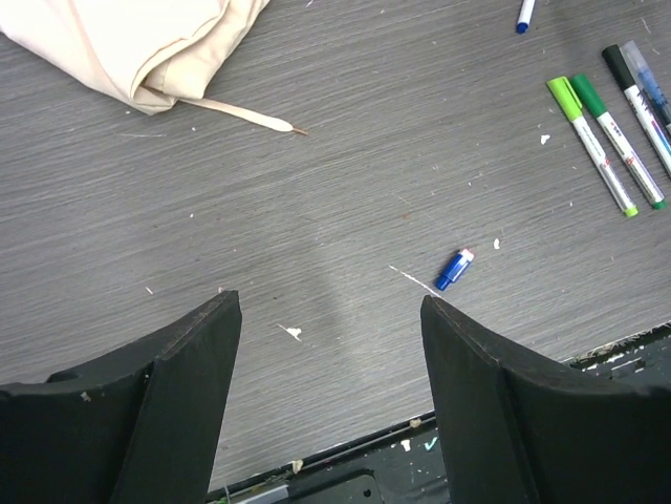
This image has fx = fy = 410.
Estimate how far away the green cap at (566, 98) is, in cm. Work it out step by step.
Actual span ≈ 3.8 cm
Endpoints: (555, 79), (577, 116)
Span in the image = √((577 - 555)² + (116 - 79)²) = 43 px
Depth = focal length · actual span / span in the image = 410 · 3.8 / 43 = 36.2 cm
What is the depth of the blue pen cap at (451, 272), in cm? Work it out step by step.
Actual span ≈ 4.1 cm
Endpoints: (438, 289), (470, 251)
Span in the image = √((470 - 438)² + (289 - 251)²) = 50 px
Depth = focal length · actual span / span in the image = 410 · 4.1 / 50 = 33.6 cm
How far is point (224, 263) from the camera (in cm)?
33.7
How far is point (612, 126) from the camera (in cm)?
36.4
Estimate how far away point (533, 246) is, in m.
0.359
